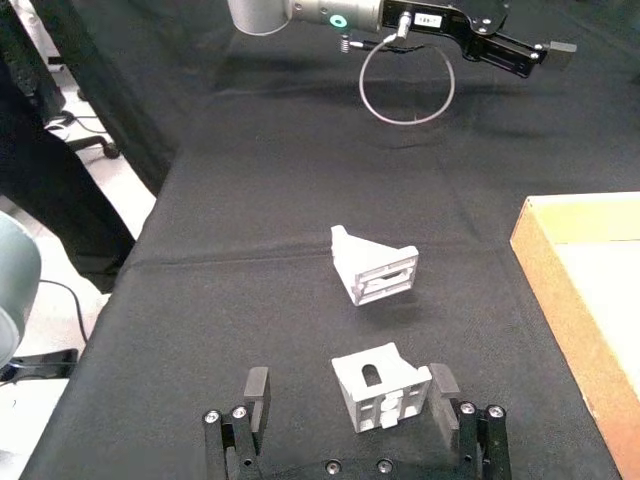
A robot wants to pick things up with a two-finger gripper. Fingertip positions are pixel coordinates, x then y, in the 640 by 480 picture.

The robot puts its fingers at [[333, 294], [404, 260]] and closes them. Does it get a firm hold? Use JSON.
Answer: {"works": true}

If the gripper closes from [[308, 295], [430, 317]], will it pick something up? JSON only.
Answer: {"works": false, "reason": "slips"}

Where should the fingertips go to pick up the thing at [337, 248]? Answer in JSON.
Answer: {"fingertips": [[314, 265], [429, 276]]}

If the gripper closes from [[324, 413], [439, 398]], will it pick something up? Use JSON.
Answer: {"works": true}

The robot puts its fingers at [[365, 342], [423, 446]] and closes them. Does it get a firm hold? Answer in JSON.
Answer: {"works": true}

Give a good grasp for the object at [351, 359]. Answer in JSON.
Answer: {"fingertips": [[338, 467], [414, 340]]}

